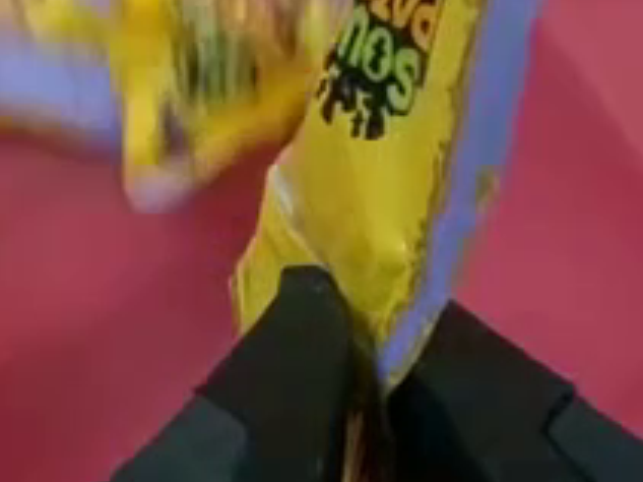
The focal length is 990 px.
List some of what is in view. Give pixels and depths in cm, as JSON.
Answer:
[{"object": "yellow square sour-candy packet", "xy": [394, 83], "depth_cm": 8.6}]

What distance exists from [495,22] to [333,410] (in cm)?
3.2

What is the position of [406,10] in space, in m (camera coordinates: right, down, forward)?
(0.007, -0.020, 0.084)

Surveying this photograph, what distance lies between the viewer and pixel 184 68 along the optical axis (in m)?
0.211

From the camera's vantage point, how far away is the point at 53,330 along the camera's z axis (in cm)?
22.3

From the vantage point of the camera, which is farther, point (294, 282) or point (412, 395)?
point (294, 282)

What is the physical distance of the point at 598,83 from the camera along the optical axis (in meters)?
0.236

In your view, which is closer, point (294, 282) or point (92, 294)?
point (294, 282)

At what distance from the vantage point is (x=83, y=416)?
220 millimetres

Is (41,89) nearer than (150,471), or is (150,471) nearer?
(150,471)

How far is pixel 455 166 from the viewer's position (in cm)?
8.0

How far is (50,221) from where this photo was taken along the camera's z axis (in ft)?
0.745

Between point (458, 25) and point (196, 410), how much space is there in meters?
0.036

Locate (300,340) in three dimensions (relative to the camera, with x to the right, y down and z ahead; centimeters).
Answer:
(-0.2, 0.8, 8.7)

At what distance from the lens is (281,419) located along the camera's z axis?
72 millimetres

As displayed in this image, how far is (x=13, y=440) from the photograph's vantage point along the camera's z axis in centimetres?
21.8

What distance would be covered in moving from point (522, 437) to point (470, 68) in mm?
28
